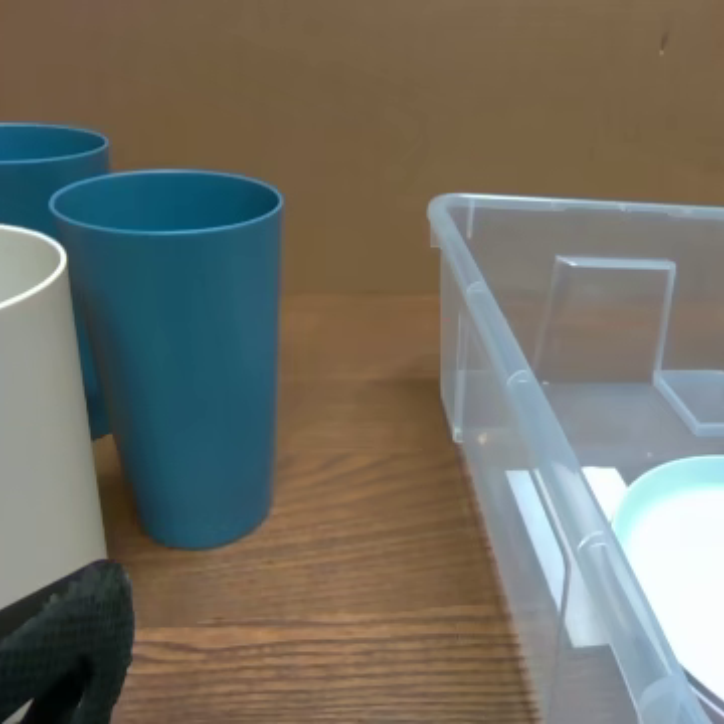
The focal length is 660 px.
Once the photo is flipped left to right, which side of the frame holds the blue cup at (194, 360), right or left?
right
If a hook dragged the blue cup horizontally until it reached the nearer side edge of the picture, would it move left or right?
left
